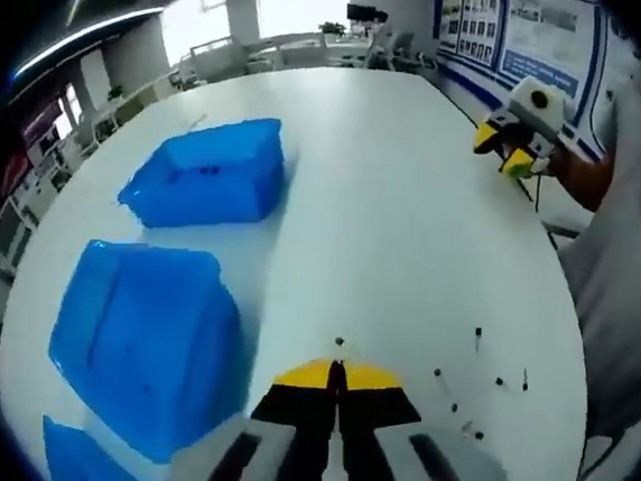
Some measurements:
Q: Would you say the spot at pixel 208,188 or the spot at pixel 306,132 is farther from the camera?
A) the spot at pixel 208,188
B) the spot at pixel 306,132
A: B) the spot at pixel 306,132
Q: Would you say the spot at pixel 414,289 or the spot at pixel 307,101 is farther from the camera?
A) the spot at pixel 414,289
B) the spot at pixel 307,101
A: B) the spot at pixel 307,101
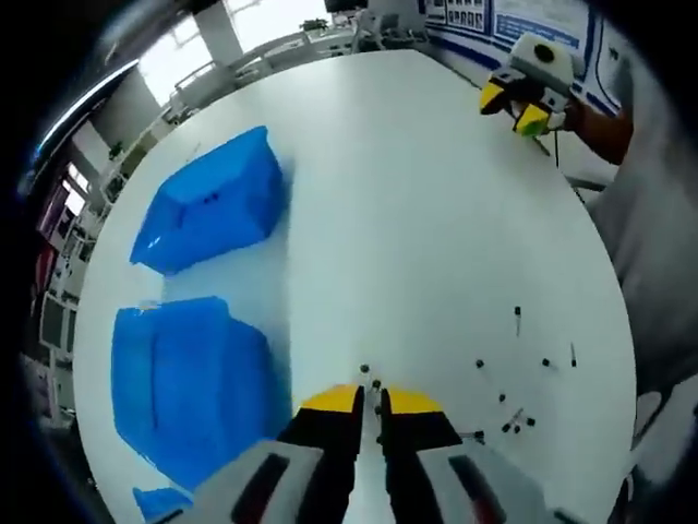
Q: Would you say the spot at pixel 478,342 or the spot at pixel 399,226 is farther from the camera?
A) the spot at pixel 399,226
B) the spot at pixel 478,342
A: A) the spot at pixel 399,226
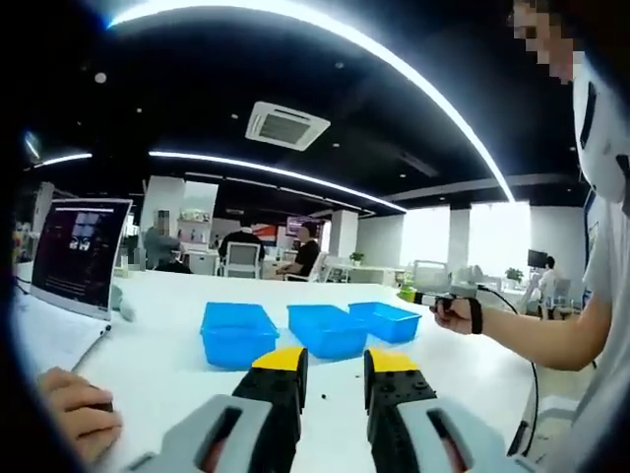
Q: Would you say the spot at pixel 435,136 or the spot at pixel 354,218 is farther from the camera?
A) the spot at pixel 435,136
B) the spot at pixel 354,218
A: B) the spot at pixel 354,218
